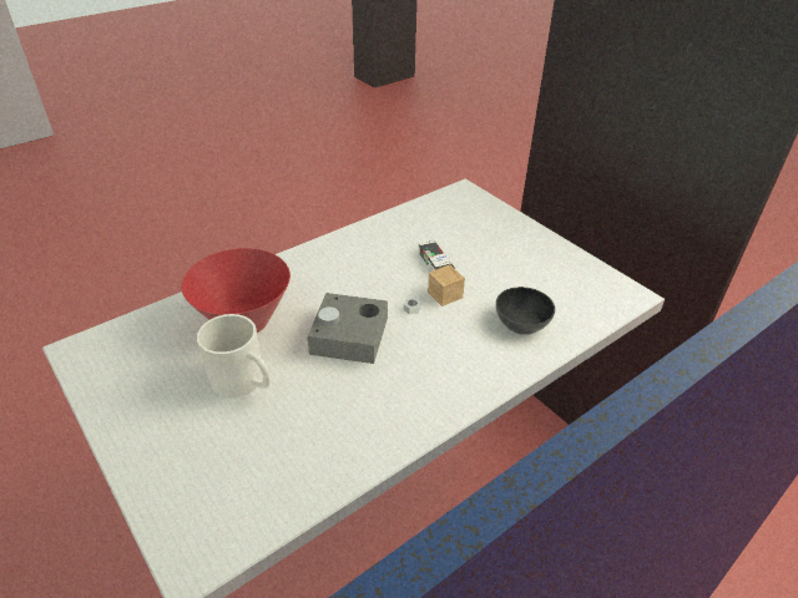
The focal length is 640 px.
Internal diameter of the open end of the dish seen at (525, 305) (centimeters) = 9
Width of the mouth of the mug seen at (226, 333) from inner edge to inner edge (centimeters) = 7
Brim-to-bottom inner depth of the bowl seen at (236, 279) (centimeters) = 8
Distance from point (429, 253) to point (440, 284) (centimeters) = 12
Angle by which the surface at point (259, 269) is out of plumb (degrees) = 27
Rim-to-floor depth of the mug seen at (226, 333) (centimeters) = 9
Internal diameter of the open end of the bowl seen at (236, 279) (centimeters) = 16
